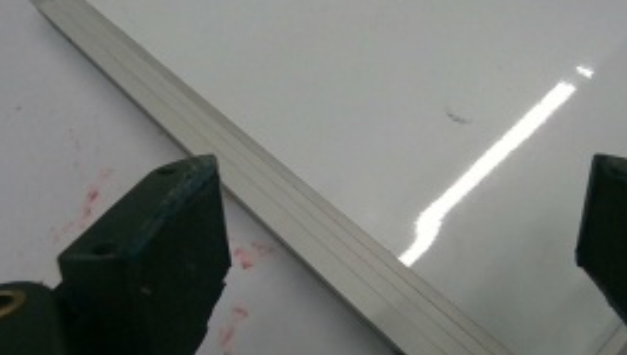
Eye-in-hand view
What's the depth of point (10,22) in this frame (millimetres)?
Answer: 277
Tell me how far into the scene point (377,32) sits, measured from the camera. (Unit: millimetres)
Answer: 190
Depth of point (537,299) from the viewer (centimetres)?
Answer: 11.8
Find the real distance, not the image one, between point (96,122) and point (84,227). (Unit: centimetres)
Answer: 4.9
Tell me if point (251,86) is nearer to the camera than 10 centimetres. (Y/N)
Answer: N
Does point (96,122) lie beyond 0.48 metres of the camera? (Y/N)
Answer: N
